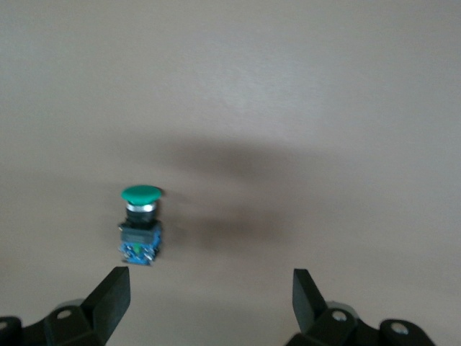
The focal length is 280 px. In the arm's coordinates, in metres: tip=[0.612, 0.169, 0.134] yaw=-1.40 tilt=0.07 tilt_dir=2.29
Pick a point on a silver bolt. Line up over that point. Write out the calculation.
Silver bolt: pixel (397, 327)
Going straight down, the gripper lands at: (229, 209)
Offset right in the image: about 0.072 m
Offset up in the image: about 0.017 m, ignoring height (the point only appears below the landing spot because of the viewpoint)
Image right, in the arm's axes = (cos(yaw), sin(yaw)) = (cos(-1.40), sin(-1.40)) = (0.170, -0.985)
Image up, in the arm's axes = (-sin(yaw), cos(yaw)) = (0.985, 0.170)
Move = offset right * image right + offset up * image up = 0.072 * (0.170, -0.985) + 0.017 * (0.985, 0.170) = (0.029, -0.068) m
Goal = tip + move = (0.612, 0.169) + (0.029, -0.068) = (0.641, 0.101) m
Length of the move = sqrt(0.029^2 + (-0.068)^2) = 0.074 m
Lined up to begin with (within 0.02 m)? 0.074 >= 0.02, so no
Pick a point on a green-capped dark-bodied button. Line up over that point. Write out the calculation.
Green-capped dark-bodied button: pixel (138, 194)
Going straight down, the gripper lands at: (229, 209)
Offset right in the image: about -0.088 m
Offset up in the image: about 0.022 m
Image right, in the arm's axes = (cos(yaw), sin(yaw)) = (cos(-1.40), sin(-1.40)) = (0.170, -0.985)
Image up, in the arm's axes = (-sin(yaw), cos(yaw)) = (0.985, 0.170)
Move = offset right * image right + offset up * image up = -0.088 * (0.170, -0.985) + 0.022 * (0.985, 0.170) = (0.007, 0.090) m
Goal = tip + move = (0.612, 0.169) + (0.007, 0.090) = (0.619, 0.259) m
Length of the move = sqrt(0.007^2 + 0.090^2) = 0.090 m
Lined up to begin with (within 0.02 m)? 0.090 >= 0.02, so no
